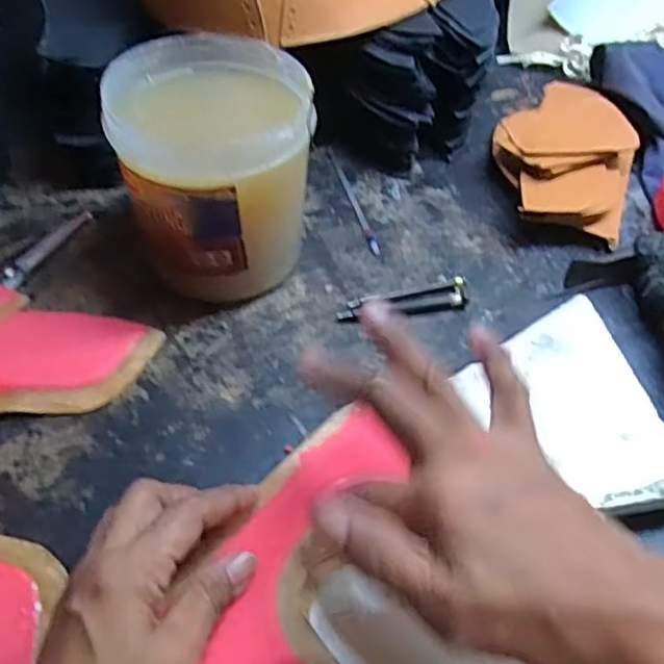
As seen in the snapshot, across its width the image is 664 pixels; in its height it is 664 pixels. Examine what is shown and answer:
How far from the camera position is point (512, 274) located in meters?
0.49

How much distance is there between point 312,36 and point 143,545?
1.206ft

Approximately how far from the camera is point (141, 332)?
0.43 meters

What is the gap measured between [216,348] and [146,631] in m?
0.21

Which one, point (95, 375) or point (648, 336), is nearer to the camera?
point (95, 375)

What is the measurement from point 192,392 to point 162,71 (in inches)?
7.87

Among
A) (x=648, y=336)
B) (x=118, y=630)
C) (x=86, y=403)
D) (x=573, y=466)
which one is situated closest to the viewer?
(x=118, y=630)

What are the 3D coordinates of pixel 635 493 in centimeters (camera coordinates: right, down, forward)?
(15.8, 8.4, 35.2)

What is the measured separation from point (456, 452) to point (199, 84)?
0.29m

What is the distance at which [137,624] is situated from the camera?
249mm

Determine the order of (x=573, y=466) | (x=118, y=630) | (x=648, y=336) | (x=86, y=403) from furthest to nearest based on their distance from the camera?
1. (x=648, y=336)
2. (x=86, y=403)
3. (x=573, y=466)
4. (x=118, y=630)

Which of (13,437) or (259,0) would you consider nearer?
(13,437)

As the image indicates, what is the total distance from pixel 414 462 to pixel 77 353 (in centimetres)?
24.8

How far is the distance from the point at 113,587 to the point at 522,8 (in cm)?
64.8

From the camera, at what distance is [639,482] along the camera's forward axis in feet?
1.17

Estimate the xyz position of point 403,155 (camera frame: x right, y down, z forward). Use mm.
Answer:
(58, -144, 551)

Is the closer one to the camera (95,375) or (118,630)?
(118,630)

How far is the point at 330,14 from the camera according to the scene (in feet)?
1.56

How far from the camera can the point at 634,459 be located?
36.3cm

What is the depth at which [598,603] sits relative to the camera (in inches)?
8.65

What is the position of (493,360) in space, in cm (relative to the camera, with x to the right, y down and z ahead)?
(7.3, 1.3, 30.3)

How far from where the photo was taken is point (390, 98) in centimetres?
52.7

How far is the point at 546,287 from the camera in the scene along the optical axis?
47.9 cm
